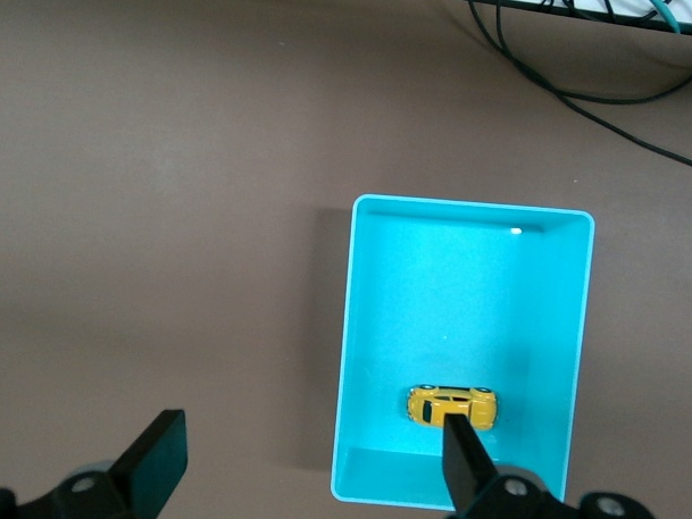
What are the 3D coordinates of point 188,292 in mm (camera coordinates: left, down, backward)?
(198, 41, -551)

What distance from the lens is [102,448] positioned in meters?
0.563

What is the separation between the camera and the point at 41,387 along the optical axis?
56.4 cm

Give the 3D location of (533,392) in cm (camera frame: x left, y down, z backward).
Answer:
(-21.7, 15.4, -50.4)

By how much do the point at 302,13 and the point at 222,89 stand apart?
5.30 inches

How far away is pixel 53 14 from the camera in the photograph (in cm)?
54.7

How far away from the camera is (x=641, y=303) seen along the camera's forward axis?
20.67 inches

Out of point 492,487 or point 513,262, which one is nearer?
point 492,487

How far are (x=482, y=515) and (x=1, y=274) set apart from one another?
26.23 inches

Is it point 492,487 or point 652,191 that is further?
point 652,191

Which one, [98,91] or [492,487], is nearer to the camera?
[492,487]

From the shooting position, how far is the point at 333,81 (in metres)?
0.534

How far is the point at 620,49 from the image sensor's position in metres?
0.517

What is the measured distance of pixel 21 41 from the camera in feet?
1.805

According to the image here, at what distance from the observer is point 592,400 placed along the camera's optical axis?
1.744ft

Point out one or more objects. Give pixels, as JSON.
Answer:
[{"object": "car", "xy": [451, 407]}]

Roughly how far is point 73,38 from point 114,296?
1.076 feet
